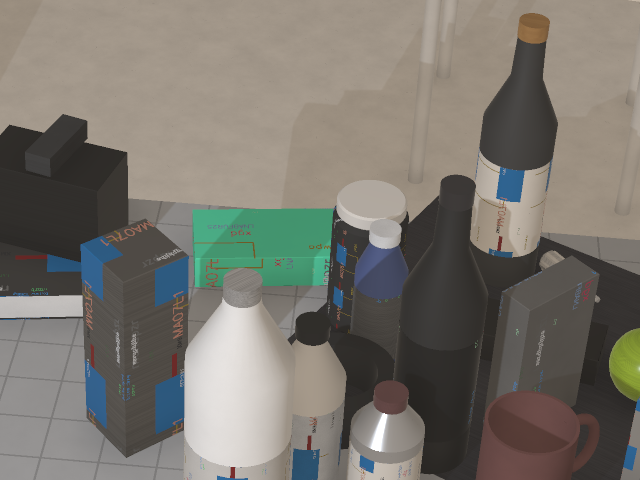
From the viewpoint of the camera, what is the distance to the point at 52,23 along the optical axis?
11.963ft

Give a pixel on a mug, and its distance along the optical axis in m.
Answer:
[533, 433], 1.617 m

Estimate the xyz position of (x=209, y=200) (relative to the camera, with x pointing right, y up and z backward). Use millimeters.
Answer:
(-198, 71, -3174)

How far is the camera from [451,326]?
5.046 feet

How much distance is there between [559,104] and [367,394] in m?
1.934

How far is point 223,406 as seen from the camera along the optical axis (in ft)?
4.530

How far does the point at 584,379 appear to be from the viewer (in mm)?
1754

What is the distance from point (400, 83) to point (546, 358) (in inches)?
75.93

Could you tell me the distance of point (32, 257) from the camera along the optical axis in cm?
182.6

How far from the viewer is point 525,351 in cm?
161.6

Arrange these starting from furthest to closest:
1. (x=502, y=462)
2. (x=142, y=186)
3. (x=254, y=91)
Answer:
(x=254, y=91)
(x=142, y=186)
(x=502, y=462)

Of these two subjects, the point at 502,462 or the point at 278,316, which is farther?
the point at 278,316

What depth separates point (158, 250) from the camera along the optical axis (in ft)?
5.103

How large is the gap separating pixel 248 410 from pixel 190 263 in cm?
51.8

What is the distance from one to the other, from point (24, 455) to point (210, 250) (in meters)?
0.319

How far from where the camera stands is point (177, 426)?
1.665 m

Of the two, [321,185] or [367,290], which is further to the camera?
[321,185]

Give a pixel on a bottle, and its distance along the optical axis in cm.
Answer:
[316, 402], 151.8 cm

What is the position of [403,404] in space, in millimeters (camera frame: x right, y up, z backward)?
(72, -142, -1526)
